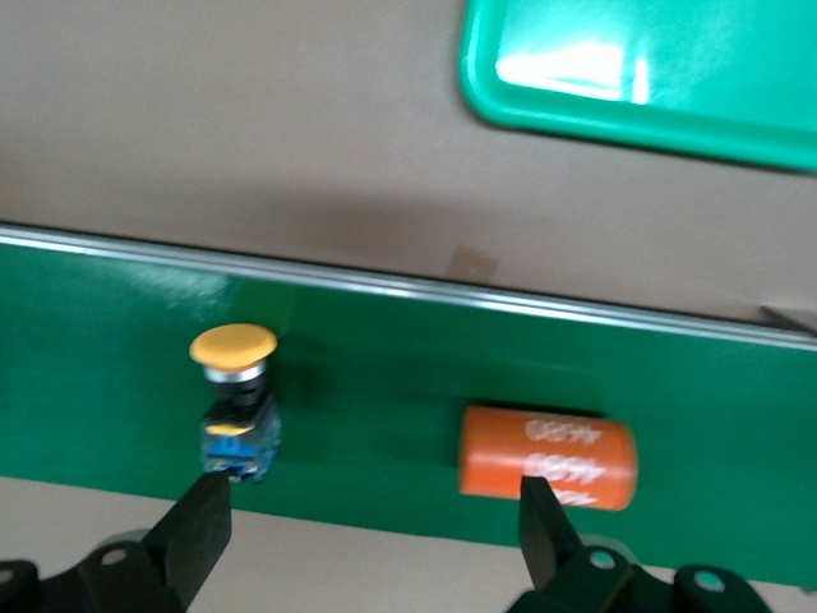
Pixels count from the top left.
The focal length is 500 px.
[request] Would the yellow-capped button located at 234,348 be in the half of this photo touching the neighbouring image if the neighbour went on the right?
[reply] no
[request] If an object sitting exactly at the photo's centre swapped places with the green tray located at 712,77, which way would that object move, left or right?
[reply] right
